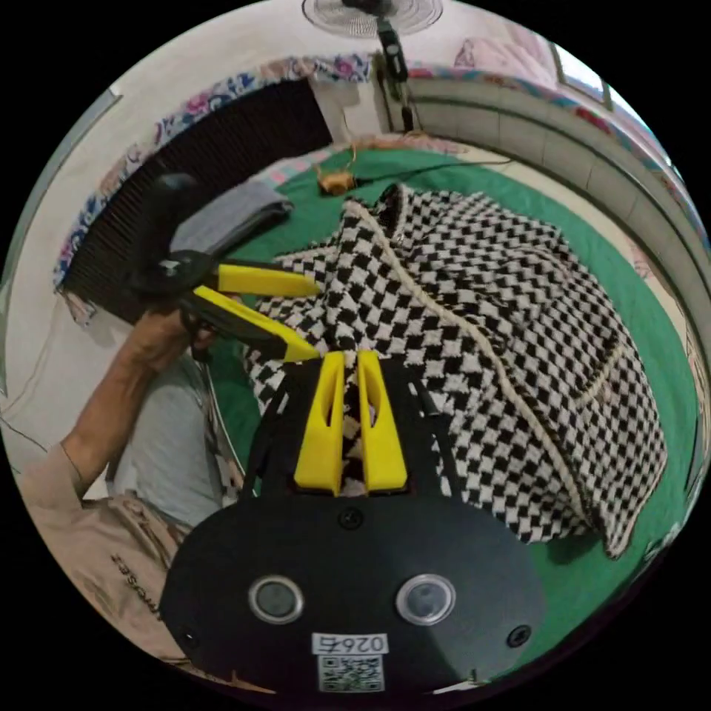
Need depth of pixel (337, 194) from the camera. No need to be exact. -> 409 mm.
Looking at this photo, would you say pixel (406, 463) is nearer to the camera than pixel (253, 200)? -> Yes.
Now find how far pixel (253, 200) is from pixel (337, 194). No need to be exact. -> 233 mm.
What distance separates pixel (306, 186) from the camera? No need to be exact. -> 494 mm.
